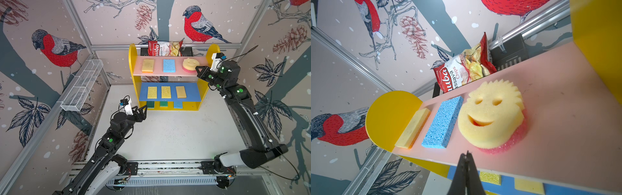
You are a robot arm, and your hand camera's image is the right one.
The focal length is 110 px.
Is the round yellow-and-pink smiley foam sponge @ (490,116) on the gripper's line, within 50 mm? yes
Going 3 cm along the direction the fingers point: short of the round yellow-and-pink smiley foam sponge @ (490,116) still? yes
